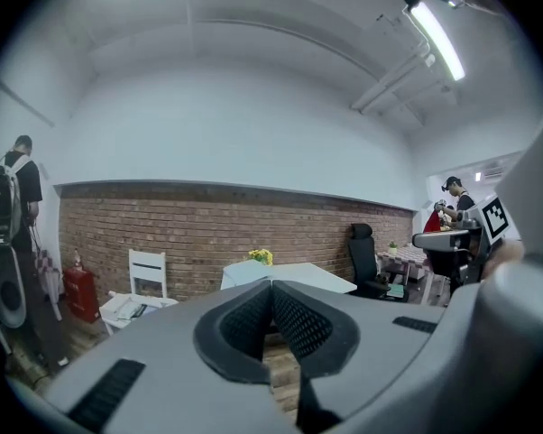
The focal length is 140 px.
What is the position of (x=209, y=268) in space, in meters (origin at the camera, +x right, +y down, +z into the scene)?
(-0.511, 0.428, 1.035)

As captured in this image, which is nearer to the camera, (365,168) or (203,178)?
(203,178)

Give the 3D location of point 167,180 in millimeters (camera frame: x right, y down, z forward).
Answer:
(-781, -275, 853)

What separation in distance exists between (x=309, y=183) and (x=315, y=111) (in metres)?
0.90

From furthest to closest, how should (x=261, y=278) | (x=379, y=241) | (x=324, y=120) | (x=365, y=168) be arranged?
(x=379, y=241)
(x=365, y=168)
(x=324, y=120)
(x=261, y=278)

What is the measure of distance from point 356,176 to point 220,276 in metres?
1.72

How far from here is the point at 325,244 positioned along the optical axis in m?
1.34

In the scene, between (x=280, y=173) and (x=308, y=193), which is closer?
(x=280, y=173)

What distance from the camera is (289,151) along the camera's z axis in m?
1.13

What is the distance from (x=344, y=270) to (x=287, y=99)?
198.8 centimetres

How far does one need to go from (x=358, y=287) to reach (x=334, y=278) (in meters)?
0.55

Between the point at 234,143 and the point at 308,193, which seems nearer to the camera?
the point at 234,143

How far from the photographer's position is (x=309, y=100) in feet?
4.07

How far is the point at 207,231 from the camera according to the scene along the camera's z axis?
1.05 meters

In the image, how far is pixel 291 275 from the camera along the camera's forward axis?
0.98 metres

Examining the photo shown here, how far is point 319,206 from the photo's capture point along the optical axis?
1345 mm

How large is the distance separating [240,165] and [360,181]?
1313 millimetres

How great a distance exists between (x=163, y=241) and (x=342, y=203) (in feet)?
5.88

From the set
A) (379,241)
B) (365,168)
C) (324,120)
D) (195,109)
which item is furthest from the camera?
(379,241)

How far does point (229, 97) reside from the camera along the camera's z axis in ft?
3.24

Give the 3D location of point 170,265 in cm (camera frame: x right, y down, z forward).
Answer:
(-84.0, 40.8, 94.3)

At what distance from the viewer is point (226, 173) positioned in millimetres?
974

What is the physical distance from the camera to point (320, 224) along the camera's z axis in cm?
133.8
